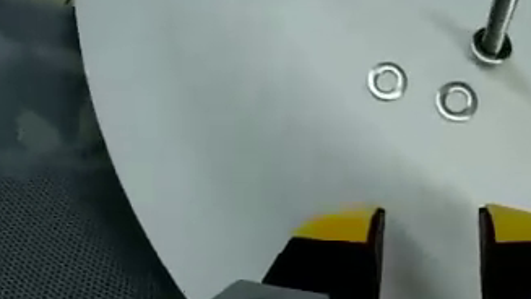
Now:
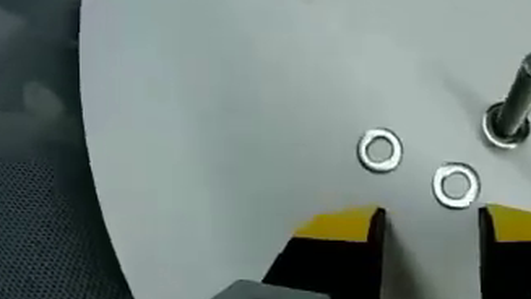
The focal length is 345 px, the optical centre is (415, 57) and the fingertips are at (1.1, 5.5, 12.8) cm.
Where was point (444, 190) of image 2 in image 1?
[446, 106]
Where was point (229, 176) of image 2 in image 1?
[250, 131]
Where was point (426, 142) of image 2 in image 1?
[425, 69]
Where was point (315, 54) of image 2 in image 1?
[317, 12]
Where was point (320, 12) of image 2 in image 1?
out of view
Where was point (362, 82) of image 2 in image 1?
[363, 28]
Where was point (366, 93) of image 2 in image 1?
[365, 38]
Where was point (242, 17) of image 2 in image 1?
out of view
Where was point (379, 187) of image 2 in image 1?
[388, 115]
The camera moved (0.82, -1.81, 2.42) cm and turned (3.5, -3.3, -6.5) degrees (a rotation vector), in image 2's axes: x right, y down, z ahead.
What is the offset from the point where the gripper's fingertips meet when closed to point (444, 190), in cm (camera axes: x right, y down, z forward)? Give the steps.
Same point in image 1: (446, 106)
Lens distortion: too large to triangulate
Depth ≈ 13.1 cm
Right of the camera ≈ 1.2 cm
Down from the camera ≈ 5.3 cm
Offset = (right, down, depth) - fingertips = (1.2, 5.3, 13.1) - (1.1, 5.5, 12.8) = (0.1, -0.2, 0.3) cm
Between the fingers? yes
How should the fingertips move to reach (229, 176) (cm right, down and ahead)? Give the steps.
Same point in image 1: (250, 131)
Lens distortion: too large to triangulate
Depth ≈ 13.6 cm
Right of the camera ≈ -8.6 cm
Down from the camera ≈ 5.5 cm
Offset = (right, down, depth) - fingertips = (-8.6, 5.5, 13.6) - (1.1, 5.5, 12.8) = (-9.7, 0.0, 0.8) cm
Between the fingers? no
